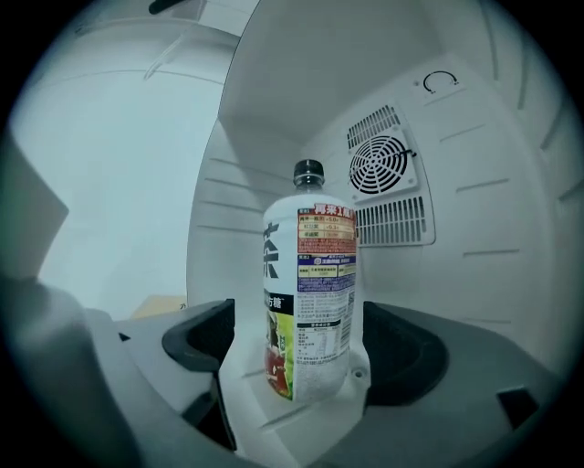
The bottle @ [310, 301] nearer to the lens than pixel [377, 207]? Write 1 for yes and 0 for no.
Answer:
1
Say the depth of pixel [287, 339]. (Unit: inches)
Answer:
About 3 in
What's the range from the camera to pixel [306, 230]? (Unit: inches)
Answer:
About 4 in
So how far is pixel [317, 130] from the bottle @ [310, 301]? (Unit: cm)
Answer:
About 31 cm
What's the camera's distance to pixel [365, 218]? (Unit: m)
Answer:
About 0.17 m
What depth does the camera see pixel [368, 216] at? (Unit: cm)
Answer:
About 17 cm
